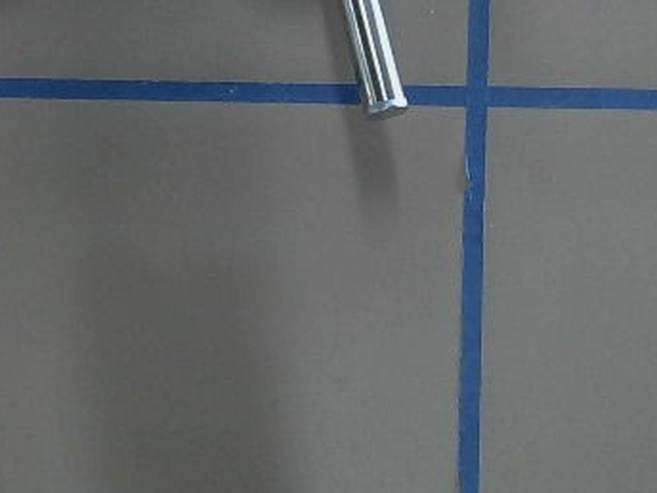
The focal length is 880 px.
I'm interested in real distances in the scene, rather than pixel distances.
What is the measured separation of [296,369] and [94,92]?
16.8cm

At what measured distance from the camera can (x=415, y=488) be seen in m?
0.430

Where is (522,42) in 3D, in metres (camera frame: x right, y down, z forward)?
(0.093, -0.098, 0.423)

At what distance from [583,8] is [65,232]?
0.895ft

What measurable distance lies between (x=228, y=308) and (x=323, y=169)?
0.268 ft

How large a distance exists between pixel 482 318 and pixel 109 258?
0.596ft

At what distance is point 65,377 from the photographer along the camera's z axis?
43.1 centimetres

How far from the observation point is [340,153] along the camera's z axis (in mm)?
426

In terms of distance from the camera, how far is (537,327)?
16.81 inches

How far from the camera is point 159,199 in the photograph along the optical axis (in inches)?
16.84

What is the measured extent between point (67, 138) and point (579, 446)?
0.286 m

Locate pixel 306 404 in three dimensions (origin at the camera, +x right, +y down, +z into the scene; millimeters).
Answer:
(-11, 75, 430)

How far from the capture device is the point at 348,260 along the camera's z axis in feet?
1.402

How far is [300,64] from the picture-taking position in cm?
42.4

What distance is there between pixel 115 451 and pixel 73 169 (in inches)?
5.48

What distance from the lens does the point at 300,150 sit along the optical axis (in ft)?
1.397

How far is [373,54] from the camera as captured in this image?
0.370 metres

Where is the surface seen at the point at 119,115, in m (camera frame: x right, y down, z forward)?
(-0.103, -0.064, 0.427)
